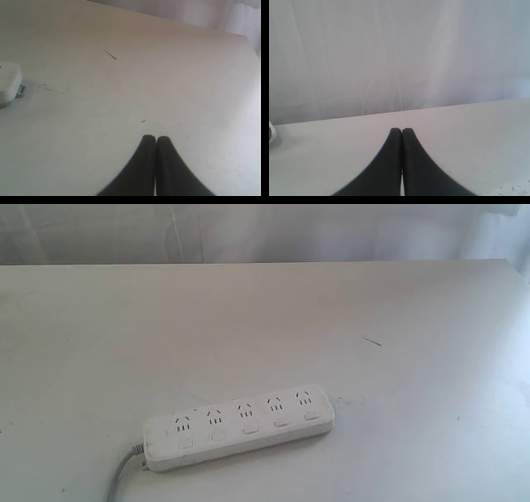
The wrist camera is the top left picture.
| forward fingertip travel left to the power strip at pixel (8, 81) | 19.6 centimeters |
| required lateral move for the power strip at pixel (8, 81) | left |
